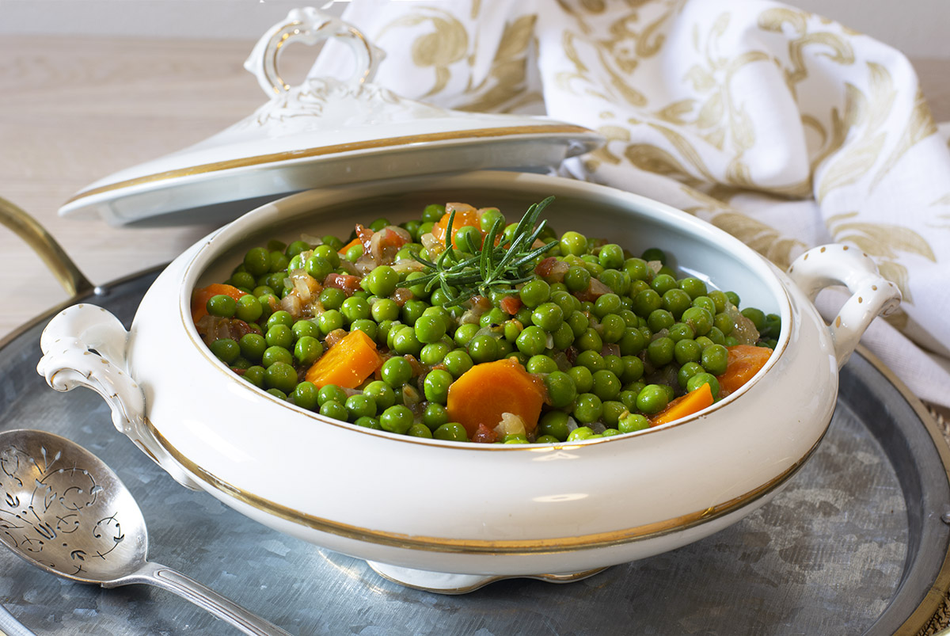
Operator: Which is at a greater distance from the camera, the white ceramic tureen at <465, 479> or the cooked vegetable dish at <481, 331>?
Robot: The farther one is the cooked vegetable dish.
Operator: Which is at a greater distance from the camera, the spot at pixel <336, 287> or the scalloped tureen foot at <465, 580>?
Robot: The farther one is the spot at pixel <336, 287>.
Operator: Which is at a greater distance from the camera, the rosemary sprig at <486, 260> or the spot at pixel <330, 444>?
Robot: The farther one is the rosemary sprig at <486, 260>.
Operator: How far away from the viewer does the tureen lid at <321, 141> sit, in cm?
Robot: 44.5 centimetres or so.
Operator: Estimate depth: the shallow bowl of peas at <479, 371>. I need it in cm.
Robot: Maybe 39.9 centimetres.
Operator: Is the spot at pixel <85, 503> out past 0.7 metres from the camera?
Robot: No
